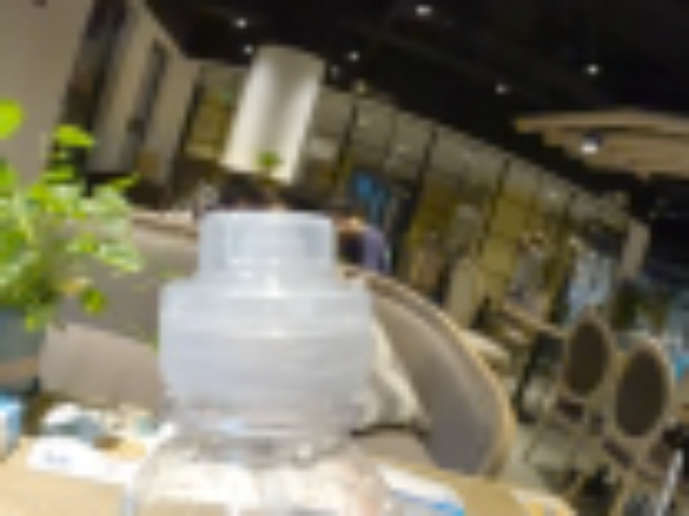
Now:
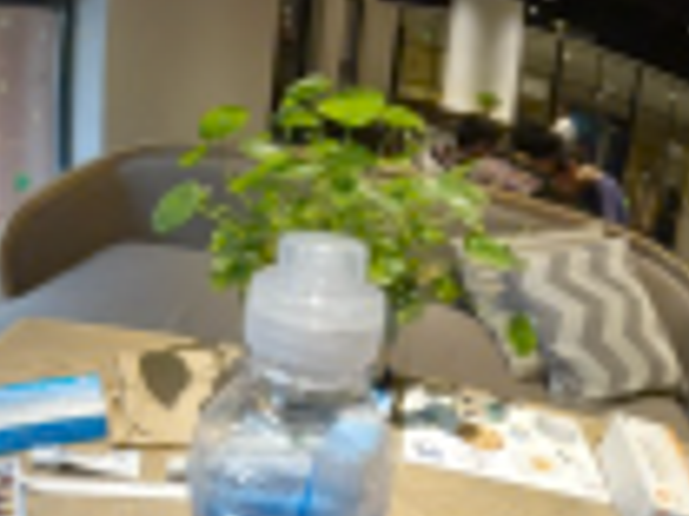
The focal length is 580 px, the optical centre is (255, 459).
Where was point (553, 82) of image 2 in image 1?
[341, 143]
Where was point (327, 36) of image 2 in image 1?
[121, 90]
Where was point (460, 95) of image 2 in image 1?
[243, 155]
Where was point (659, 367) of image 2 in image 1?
[394, 401]
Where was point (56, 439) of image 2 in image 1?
out of view
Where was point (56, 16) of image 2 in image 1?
out of view
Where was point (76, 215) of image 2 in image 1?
out of view
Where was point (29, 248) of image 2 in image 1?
out of view
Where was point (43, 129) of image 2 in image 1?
out of view
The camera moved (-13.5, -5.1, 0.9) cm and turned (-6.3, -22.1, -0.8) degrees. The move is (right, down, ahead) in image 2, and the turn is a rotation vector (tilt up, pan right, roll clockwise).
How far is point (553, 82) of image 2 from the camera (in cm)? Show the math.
In image 1: (341, 143)
Lens distortion: too large to triangulate
Depth ≈ 439.5 cm
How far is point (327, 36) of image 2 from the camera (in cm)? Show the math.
In image 1: (121, 90)
Lens distortion: too large to triangulate
Depth ≈ 378.4 cm
